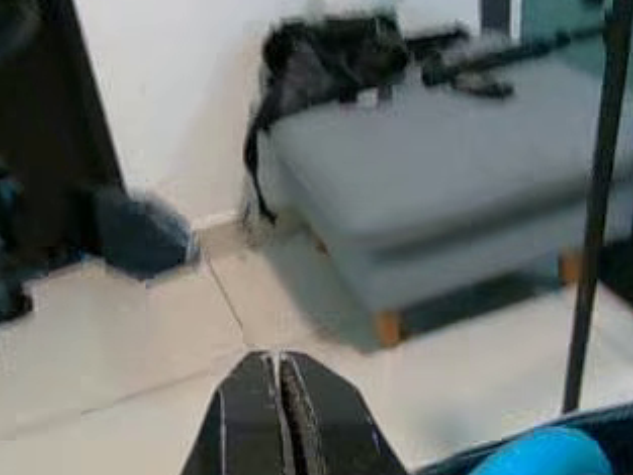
<question>What's the camera's distance to the spot at pixel x=328, y=378?</question>
<answer>Estimated at 93 millimeters.</answer>
<question>Depth reading at the spot at pixel x=528, y=447?</question>
<answer>The spot at pixel x=528, y=447 sits about 75 millimeters away.</answer>
<question>Determine whether the spot at pixel x=231, y=447 is positioned at a distance of less than 100 millimeters from the camera. Write 1 for yes and 0 for no.</question>
<answer>1</answer>
<question>Is the spot at pixel x=13, y=229 more in the foreground than the spot at pixel x=611, y=126? Write 1 for yes and 0 for no.</question>
<answer>1</answer>
<question>which of the spot at pixel x=110, y=239 and the spot at pixel x=613, y=61 does the camera see from farther away</question>
<answer>That's the spot at pixel x=613, y=61.</answer>
<question>What's the as-the-crow-flies distance from the spot at pixel x=13, y=229 to the spot at pixel x=110, y=239?</question>
<answer>I get 32 millimeters.</answer>
